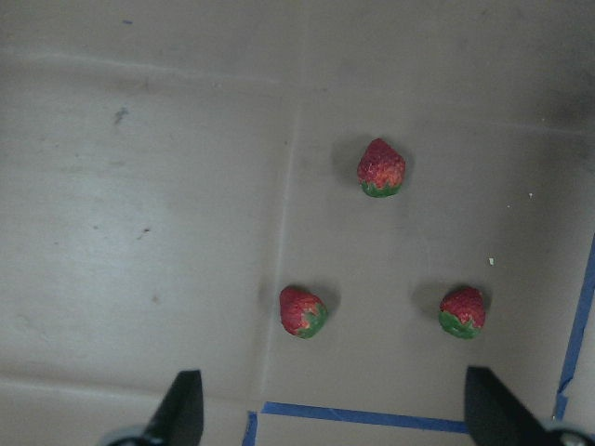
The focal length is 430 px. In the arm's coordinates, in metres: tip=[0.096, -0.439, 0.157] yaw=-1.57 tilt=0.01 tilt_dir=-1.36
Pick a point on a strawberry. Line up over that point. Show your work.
Strawberry: at (381, 169)
Spot straight below the gripper: (314, 280)
Offset right in the picture ≈ 0.043 m
Offset up in the picture ≈ 0.079 m
Picture right, in the arm's axes = (cos(yaw), sin(yaw)) = (cos(-1.57), sin(-1.57)) = (0.001, -1.000)
Picture up, in the arm's axes = (-sin(yaw), cos(yaw)) = (1.000, 0.001)
Move = offset right · picture right + offset up · picture up = 0.043 · (0.001, -1.000) + 0.079 · (1.000, 0.001) = (0.079, -0.043) m
Target = tip + move = (0.096, -0.439) + (0.079, -0.043) = (0.175, -0.482) m
Distance to move = √(0.079² + (-0.043)²) = 0.090 m
Lined up to begin with (within 0.02 m)? 0.090 ≥ 0.02, so no
